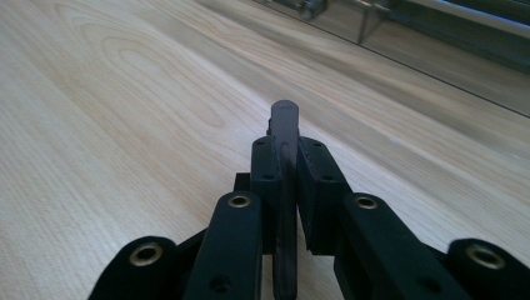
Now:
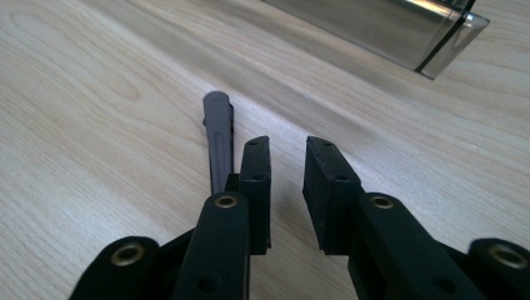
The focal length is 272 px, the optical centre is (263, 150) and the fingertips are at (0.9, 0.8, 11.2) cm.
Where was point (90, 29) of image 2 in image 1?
[184, 65]
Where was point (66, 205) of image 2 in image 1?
[142, 221]
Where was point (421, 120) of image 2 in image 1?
[525, 175]
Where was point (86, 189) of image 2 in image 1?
[164, 207]
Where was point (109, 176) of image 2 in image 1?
[187, 198]
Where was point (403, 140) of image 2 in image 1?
[505, 193]
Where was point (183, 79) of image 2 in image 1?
[266, 112]
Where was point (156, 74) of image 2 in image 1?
[241, 106]
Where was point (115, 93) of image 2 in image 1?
[201, 120]
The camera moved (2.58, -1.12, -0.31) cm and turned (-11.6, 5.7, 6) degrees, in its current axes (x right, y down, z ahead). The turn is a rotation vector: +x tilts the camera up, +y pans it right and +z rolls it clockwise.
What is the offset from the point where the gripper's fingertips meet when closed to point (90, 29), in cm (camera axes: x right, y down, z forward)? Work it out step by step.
Match in image 1: (184, 65)
Lens distortion: small
Corrected for the turn = (184, 65) rotated by (11.6, -5.7, -6) degrees = (132, 7)
Disparity in x = 132 - 90 = 42 px
Pixels from centre = 132 - 263 = -131 px
Depth = (focal length × move right - pixels from centre × move ahead) / disparity = (272 × 2.58 - (-131) × (-0.31)) / 42 = (701.76 - 40.61) / 42 = 661.15 / 42 = 15.7 cm
Right of the camera ≈ -10.1 cm
Down from the camera ≈ -7.1 cm
From the fingertips = (right, down, depth) - fingertips = (-10.1, -7.1, 15.7) - (0.9, 0.8, 11.2) = (-11.0, -7.9, 4.5) cm
Between the fingers? no
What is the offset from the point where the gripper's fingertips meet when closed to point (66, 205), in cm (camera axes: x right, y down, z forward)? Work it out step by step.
Match in image 1: (142, 221)
Lens distortion: small
Corrected for the turn = (142, 221) rotated by (11.6, -5.7, -6) degrees = (119, 180)
Disparity in x = 119 - 66 = 53 px
Pixels from centre = 119 - 263 = -144 px
Depth = (focal length × move right - pixels from centre × move ahead) / disparity = (272 × 2.58 - (-144) × (-0.31)) / 53 = (701.76 - 44.64) / 53 = 657.12 / 53 = 12.4 cm
Right of the camera = (x - centre x) × depth / focal length = (66 - 263) × 12.4 / 272 = -9.0 cm
Down from the camera = (y - centre y) × depth / focal length = (205 - 150) × 12.4 / 272 = 2.5 cm
From the fingertips = (right, down, depth) - fingertips = (-9.0, 2.5, 12.4) - (0.9, 0.8, 11.2) = (-9.9, 1.7, 1.2) cm
Between the fingers? no
